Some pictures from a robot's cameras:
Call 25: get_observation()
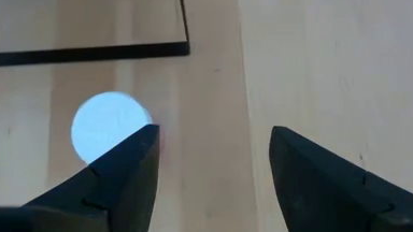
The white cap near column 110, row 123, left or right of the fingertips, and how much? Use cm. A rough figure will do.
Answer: 5 cm to the left
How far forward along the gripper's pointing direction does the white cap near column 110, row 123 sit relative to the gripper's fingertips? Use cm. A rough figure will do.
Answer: about 5 cm
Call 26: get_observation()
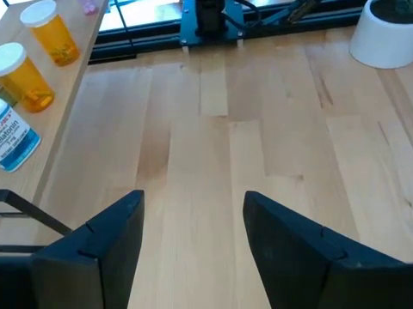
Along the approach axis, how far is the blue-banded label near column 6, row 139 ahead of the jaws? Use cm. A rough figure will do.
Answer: about 15 cm
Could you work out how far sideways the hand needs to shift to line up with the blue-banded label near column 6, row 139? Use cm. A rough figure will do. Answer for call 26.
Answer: 16 cm to the left
